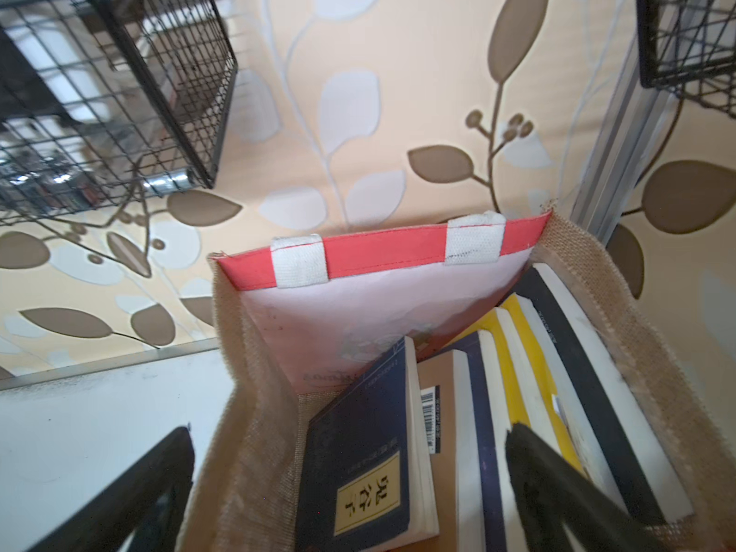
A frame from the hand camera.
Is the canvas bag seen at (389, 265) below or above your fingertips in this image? Above
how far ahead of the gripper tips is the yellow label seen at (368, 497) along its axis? Around 7.2 centimeters
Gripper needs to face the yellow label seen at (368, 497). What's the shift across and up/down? Right 1.7 centimeters; down 15.4 centimeters
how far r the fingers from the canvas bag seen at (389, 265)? Around 15.4 centimeters
